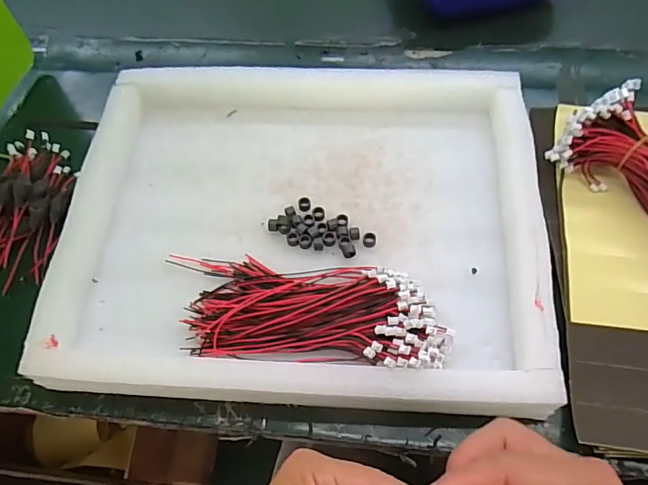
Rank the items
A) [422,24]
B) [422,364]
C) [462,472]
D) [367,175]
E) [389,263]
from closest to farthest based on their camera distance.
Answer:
[462,472] → [422,364] → [389,263] → [367,175] → [422,24]

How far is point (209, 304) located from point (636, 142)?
351mm

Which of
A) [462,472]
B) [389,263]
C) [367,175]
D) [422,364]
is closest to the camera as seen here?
[462,472]

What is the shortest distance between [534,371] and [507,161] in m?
0.172

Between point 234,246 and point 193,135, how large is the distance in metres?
0.121

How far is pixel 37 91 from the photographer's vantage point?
521 mm

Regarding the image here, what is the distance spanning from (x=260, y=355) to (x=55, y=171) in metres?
0.255

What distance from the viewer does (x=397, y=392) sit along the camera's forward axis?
0.294 meters

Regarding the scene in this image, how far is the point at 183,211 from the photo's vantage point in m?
0.396

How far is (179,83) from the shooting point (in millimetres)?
446

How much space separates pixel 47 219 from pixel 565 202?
1.428ft

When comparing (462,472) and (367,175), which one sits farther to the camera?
(367,175)

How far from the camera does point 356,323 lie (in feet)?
1.060

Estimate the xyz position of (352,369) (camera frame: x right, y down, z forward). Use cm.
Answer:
(1.9, 8.4, 30.7)

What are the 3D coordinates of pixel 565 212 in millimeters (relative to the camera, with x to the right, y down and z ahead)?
(197, -22, 396)

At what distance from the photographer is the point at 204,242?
0.382 meters

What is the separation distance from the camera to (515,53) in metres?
0.502

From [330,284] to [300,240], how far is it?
0.168ft

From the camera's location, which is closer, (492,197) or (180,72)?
(492,197)

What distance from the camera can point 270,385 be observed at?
32.7 cm

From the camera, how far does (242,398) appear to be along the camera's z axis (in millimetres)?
329

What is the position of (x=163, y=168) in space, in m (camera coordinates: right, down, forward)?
(-0.139, -0.062, 0.421)
